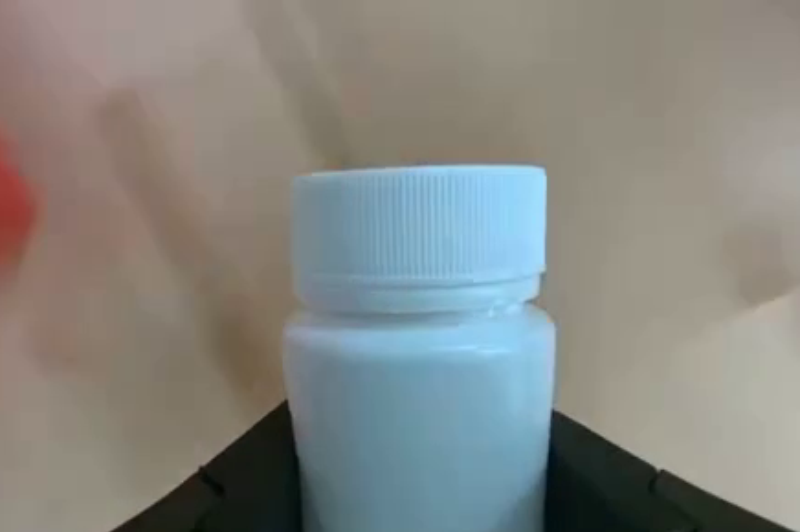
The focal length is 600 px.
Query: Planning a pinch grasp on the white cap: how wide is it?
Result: about 1.7 cm
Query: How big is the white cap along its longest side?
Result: about 3.3 cm
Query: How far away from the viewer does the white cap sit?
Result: about 7.1 cm
